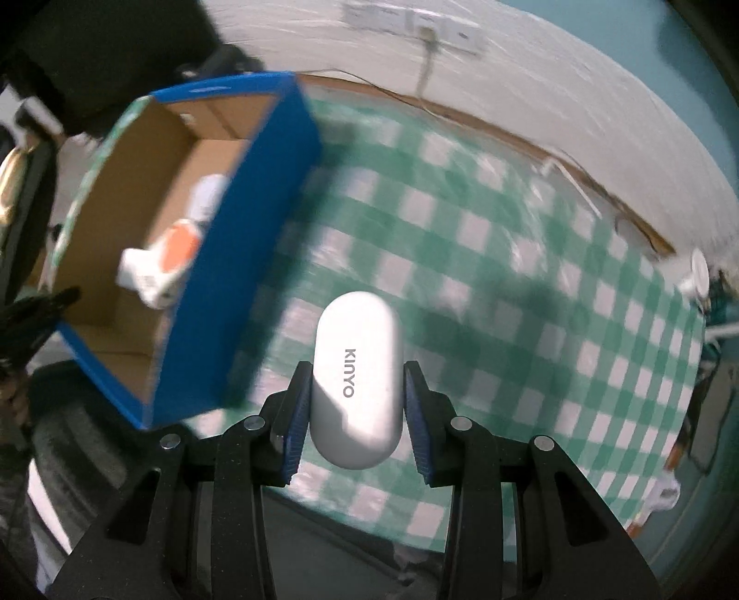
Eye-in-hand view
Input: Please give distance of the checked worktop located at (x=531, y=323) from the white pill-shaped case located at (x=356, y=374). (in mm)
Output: around 224 mm
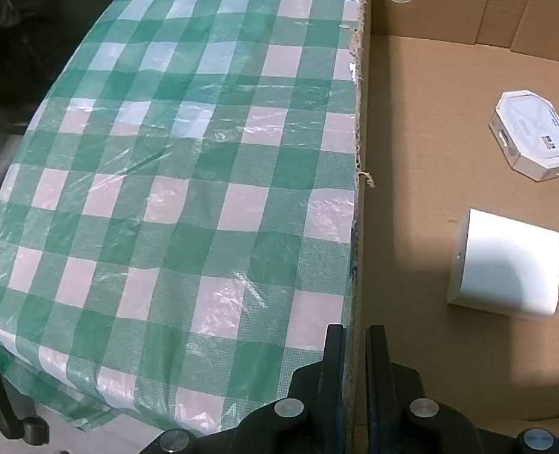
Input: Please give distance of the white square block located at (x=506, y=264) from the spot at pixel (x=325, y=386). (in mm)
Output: around 132 mm
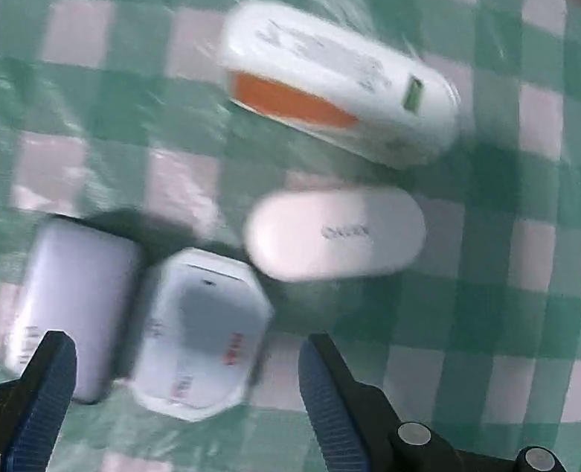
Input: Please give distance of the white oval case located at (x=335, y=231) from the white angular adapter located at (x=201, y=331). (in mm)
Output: around 66 mm
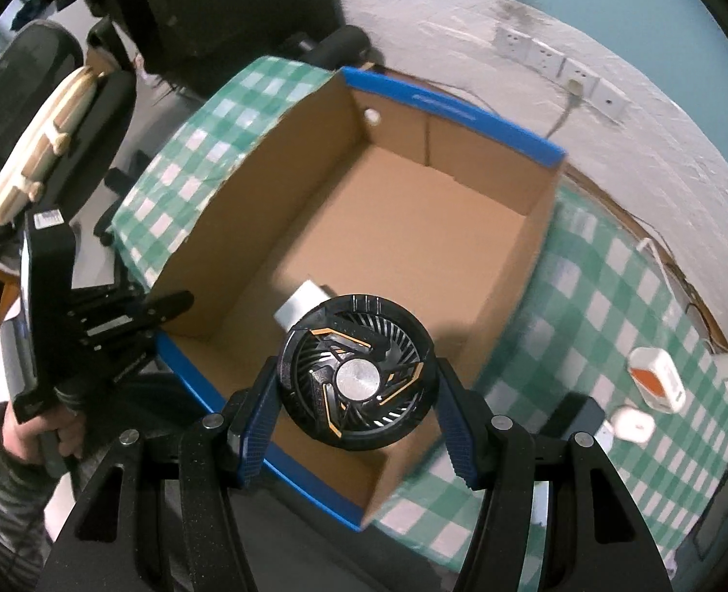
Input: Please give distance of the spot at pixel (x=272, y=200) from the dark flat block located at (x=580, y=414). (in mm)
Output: around 355 mm
